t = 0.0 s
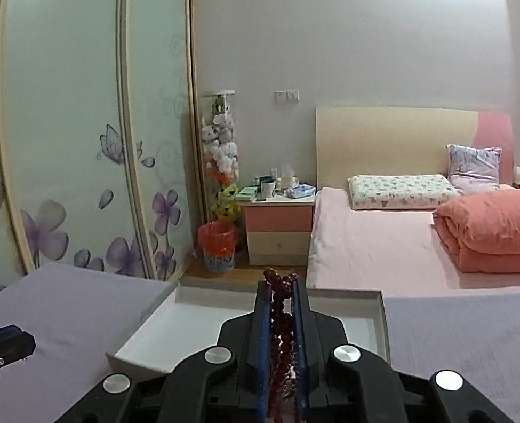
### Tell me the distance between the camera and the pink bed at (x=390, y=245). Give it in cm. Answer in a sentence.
The camera is 135 centimeters from the pink bed at (x=390, y=245).

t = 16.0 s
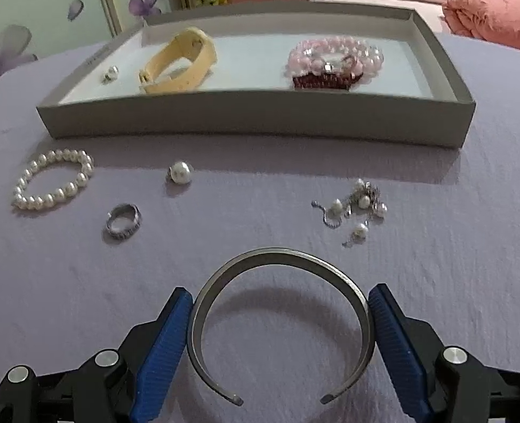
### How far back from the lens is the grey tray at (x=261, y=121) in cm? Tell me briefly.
Around 20 centimeters.

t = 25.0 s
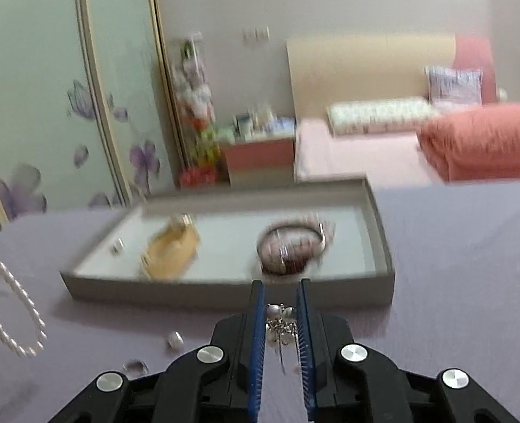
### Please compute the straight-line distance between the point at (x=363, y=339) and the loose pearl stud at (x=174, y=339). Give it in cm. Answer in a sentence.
It comes to 14 centimeters.

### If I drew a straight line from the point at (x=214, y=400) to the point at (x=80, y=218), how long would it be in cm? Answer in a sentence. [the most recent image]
It's about 56 centimeters.

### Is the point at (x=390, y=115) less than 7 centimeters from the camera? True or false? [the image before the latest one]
False

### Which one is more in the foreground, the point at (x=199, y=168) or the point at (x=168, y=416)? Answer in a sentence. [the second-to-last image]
The point at (x=168, y=416) is closer to the camera.

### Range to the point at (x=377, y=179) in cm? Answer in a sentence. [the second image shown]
It's about 17 centimeters away.

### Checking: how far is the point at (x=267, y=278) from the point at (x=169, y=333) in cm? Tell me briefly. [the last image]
Straight line: 10 centimeters.

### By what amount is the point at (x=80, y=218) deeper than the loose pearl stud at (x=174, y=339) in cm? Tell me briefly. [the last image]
Roughly 29 centimeters.

